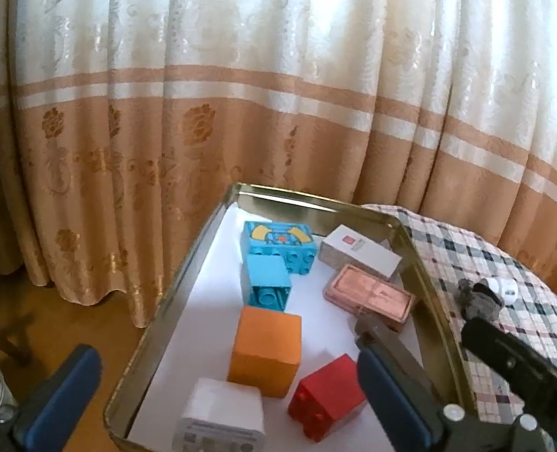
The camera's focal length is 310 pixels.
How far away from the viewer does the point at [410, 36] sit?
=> 42.3 cm
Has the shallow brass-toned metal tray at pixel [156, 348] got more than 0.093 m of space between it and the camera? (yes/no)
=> yes
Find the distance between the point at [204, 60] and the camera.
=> 50.7 cm
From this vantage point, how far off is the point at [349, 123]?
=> 51.0 cm
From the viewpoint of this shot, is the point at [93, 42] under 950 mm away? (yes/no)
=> yes
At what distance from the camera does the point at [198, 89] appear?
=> 52.7 cm
